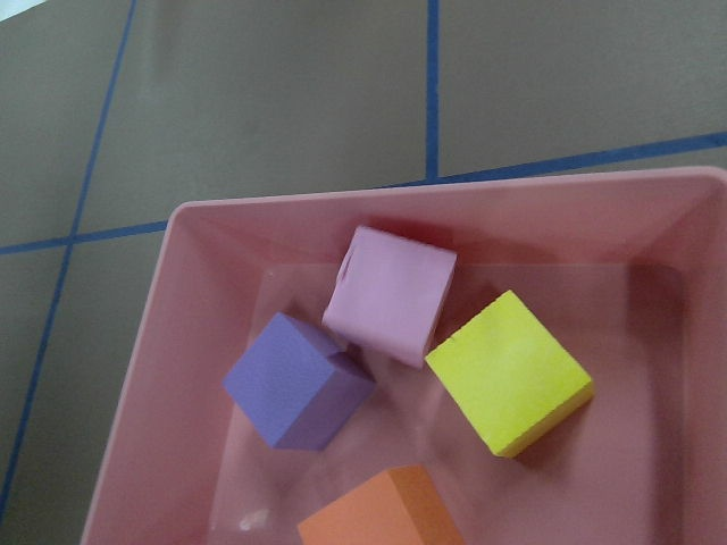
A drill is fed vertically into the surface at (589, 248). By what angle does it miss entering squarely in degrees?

84°

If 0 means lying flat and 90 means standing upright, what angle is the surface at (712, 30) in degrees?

0°

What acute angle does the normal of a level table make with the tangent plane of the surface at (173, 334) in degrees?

10°

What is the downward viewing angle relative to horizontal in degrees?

63°

